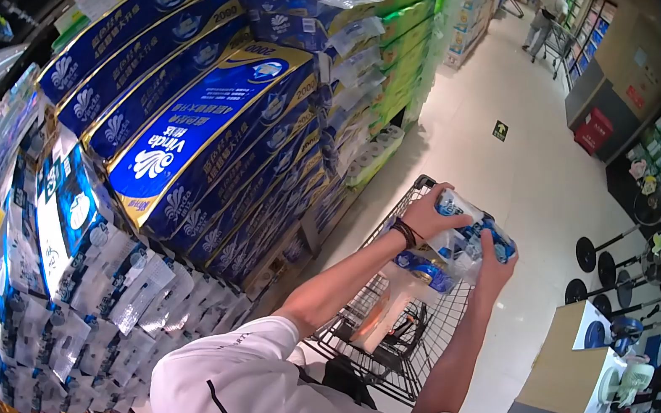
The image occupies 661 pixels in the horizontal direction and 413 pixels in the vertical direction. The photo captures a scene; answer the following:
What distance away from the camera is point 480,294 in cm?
37.5

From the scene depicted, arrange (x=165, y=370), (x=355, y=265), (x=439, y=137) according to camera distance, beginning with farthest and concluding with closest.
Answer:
1. (x=439, y=137)
2. (x=355, y=265)
3. (x=165, y=370)

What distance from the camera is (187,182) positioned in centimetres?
44.0

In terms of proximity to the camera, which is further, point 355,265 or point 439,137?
point 439,137

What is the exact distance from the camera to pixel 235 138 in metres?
0.496

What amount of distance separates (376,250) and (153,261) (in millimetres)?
426

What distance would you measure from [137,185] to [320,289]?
416 mm

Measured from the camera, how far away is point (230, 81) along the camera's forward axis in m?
0.527

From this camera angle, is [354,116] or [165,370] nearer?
[165,370]

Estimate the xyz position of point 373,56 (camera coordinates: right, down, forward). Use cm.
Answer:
(12.9, -46.3, 69.1)

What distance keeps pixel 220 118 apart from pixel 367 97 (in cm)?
55.8

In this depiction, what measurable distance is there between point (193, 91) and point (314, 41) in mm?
321

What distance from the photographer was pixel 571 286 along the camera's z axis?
1293 millimetres

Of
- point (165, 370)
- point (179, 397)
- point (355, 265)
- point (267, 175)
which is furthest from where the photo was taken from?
point (267, 175)

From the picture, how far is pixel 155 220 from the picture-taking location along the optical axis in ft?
1.341

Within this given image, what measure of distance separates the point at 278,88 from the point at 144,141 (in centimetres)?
33.4

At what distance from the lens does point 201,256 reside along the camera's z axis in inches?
24.24

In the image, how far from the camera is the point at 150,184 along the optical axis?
0.414 metres

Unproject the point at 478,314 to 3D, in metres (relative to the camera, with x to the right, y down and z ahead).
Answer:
(0.255, 0.182, 0.364)

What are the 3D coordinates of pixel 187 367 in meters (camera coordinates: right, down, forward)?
(-0.135, 0.149, 0.179)

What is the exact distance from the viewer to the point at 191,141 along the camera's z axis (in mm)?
446

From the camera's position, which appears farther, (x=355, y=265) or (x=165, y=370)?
(x=355, y=265)

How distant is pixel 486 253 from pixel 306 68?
1.835 ft
